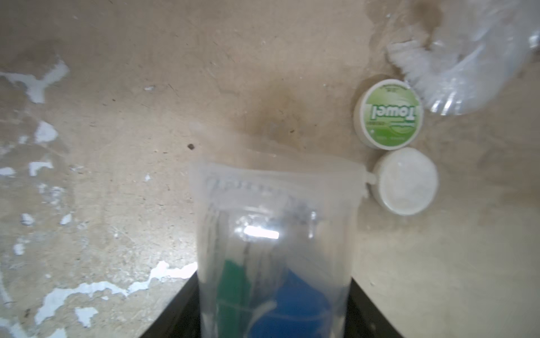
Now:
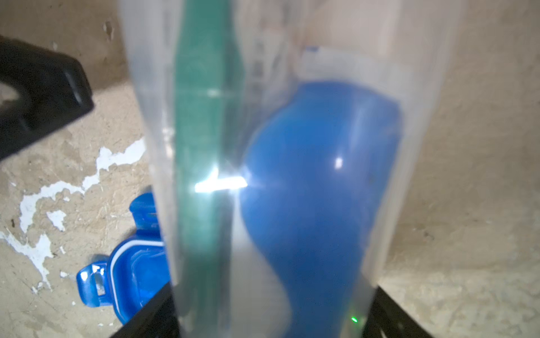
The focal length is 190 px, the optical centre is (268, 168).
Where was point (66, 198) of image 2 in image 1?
[104, 297]
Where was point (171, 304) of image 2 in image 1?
on the gripper
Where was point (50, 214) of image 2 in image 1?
[79, 309]
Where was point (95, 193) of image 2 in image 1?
[139, 297]
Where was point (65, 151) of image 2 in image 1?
[123, 257]
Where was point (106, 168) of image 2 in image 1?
[159, 278]
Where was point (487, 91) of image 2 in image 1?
[429, 277]
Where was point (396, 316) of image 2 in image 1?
on the gripper
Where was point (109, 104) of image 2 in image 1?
[181, 230]
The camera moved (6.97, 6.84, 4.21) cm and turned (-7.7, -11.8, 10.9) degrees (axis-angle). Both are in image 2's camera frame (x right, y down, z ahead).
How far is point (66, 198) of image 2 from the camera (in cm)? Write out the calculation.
Same point in image 1: (104, 297)
Lens distortion: small, but non-square pixels can throw off triangulation
Depth by eye ≈ 13.4 cm
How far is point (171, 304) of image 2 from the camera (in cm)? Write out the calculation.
Same point in image 1: it moves with the camera, so can't triangulate
Depth by eye ≈ 7.3 cm
